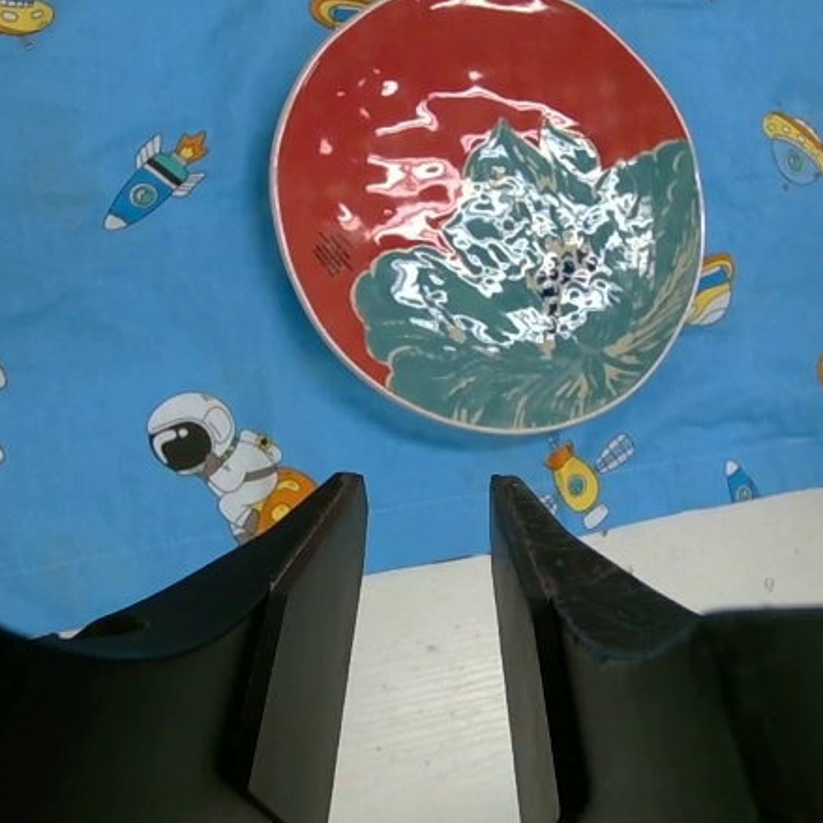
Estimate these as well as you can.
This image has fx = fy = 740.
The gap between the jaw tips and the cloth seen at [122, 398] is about 21 cm.
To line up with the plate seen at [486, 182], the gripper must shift right.
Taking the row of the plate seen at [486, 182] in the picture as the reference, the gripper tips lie below it.
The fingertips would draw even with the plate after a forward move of 23 cm.
